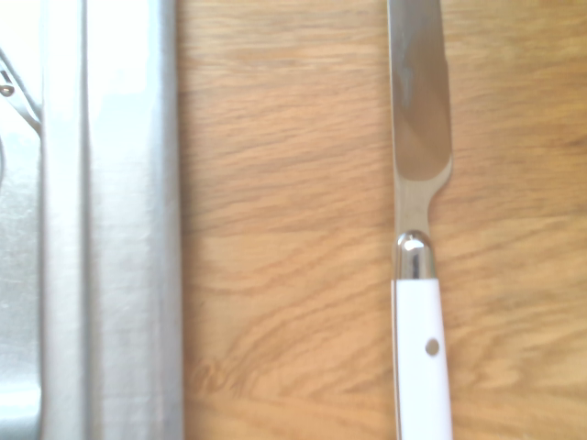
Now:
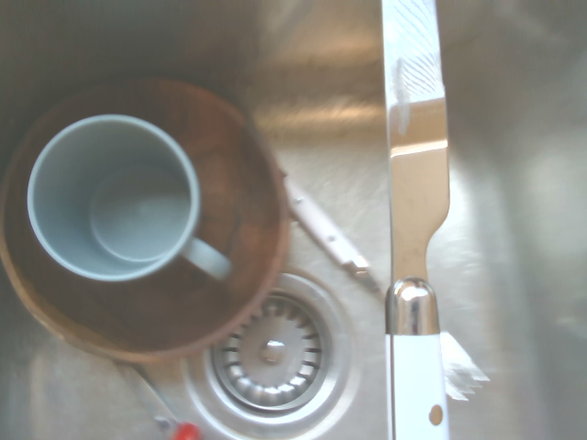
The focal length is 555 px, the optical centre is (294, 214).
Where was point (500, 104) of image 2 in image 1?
out of view
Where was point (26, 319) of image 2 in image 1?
out of view
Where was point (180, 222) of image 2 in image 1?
out of view
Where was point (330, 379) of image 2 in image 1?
out of view
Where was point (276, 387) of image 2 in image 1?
out of view
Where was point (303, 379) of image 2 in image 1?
out of view
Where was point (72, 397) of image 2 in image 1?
out of view
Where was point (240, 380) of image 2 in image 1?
out of view
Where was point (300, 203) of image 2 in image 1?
out of view
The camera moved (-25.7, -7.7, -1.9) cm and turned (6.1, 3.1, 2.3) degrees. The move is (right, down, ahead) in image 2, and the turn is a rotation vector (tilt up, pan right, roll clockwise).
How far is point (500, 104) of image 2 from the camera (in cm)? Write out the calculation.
In image 1: out of view, so can't triangulate
Depth by eye ~ 38.5 cm
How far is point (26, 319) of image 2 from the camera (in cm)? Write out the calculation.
In image 1: out of view, so can't triangulate
Depth by eye ~ 38.4 cm
